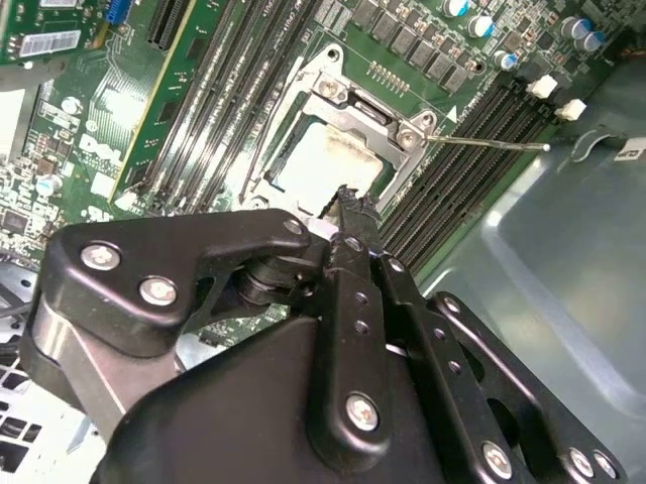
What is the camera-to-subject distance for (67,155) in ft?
0.650

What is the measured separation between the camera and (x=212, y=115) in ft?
0.620

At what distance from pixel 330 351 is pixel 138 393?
1.26 inches

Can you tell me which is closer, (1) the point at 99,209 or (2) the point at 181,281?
(2) the point at 181,281

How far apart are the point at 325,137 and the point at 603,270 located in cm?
13.1

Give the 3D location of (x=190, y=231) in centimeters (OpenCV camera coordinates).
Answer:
(-2.9, -0.2, 8.9)

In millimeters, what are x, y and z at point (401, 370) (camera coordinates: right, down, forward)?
(17, 28, 87)

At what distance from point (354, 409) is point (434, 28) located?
0.172 metres

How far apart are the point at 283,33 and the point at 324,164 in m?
0.061

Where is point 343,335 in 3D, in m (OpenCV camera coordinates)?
(0.004, 0.018, 0.077)

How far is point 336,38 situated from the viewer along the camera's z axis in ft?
0.581

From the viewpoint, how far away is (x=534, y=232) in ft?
0.644

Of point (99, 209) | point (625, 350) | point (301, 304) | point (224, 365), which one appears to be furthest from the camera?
point (99, 209)

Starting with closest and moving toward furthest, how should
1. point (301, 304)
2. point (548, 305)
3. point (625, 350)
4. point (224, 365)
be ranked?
1. point (224, 365)
2. point (301, 304)
3. point (625, 350)
4. point (548, 305)

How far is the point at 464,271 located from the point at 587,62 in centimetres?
11.8

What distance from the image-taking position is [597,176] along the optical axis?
0.179m

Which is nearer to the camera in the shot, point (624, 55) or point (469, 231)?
point (624, 55)

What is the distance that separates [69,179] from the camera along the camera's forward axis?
20.5 cm

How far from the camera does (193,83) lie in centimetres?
18.0

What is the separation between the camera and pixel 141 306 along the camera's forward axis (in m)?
0.064

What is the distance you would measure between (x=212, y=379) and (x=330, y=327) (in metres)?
0.025

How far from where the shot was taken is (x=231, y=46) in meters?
0.174

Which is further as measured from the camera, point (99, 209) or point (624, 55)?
point (99, 209)
